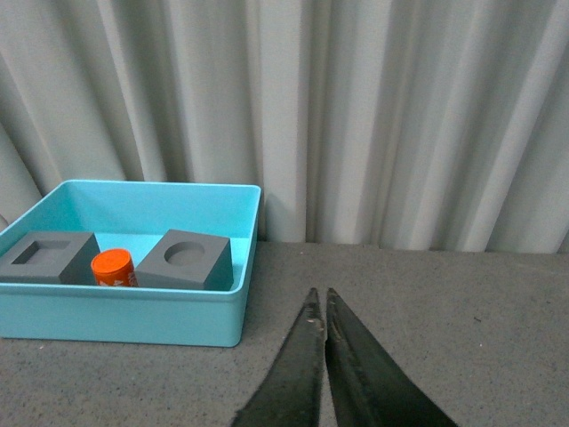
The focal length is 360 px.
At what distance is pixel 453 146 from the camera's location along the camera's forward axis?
0.51 metres

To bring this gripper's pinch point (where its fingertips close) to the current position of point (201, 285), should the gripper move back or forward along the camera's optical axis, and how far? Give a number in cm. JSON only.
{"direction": "forward", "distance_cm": 30.6}

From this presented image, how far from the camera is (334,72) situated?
0.49 m

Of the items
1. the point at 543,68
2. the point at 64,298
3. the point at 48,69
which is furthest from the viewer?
the point at 48,69

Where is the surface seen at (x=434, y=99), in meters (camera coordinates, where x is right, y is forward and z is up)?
(0.209, 0.494, 0.167)

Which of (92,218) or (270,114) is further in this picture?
(92,218)

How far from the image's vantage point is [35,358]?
410mm

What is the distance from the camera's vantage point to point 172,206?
23.07 inches

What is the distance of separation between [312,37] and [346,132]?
138 mm

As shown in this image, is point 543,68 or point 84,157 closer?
point 543,68

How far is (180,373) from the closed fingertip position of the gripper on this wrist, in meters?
0.36

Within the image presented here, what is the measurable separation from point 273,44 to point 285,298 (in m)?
0.34

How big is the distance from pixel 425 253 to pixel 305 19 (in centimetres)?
40.3

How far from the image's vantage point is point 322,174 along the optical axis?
1.914ft

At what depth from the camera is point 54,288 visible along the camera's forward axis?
1.217 feet

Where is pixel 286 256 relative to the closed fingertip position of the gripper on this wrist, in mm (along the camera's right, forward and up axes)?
(-5, 480, -41)

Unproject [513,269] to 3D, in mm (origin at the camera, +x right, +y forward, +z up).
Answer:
(361, 555, -83)

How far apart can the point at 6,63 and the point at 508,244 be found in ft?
2.69

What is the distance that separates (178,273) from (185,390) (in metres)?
0.13

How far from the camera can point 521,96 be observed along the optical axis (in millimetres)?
461

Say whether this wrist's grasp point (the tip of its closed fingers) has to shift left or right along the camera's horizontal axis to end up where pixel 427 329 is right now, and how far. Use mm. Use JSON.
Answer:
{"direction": "right", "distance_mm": 175}

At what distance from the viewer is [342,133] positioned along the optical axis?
53.0 cm

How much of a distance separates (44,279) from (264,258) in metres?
0.30

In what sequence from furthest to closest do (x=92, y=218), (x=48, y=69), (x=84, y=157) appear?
(x=92, y=218) → (x=84, y=157) → (x=48, y=69)

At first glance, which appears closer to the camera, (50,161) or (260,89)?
(260,89)

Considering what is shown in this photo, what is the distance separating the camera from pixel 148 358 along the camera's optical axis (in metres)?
0.41

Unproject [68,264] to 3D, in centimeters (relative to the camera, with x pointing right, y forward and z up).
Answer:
(-26.4, 42.9, -5.7)
